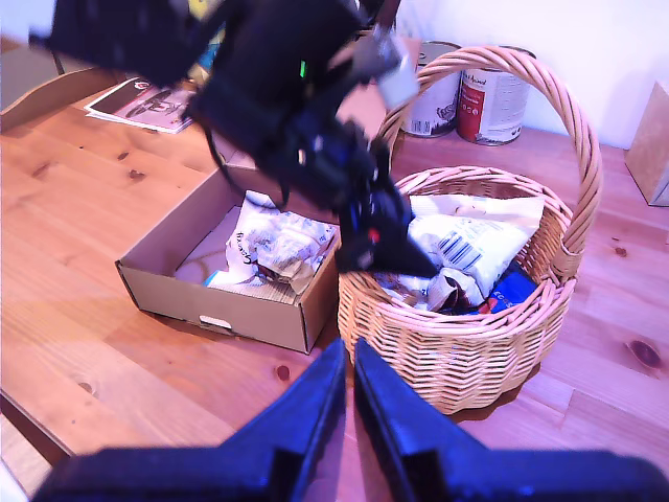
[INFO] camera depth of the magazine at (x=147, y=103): 91 centimetres
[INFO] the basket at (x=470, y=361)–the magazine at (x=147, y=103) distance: 83 centimetres
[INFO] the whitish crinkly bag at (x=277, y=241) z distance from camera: 53 centimetres
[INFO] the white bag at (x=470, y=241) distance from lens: 36 centimetres
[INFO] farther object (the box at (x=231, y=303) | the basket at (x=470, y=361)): the box
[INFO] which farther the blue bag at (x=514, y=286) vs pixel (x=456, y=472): the blue bag at (x=514, y=286)
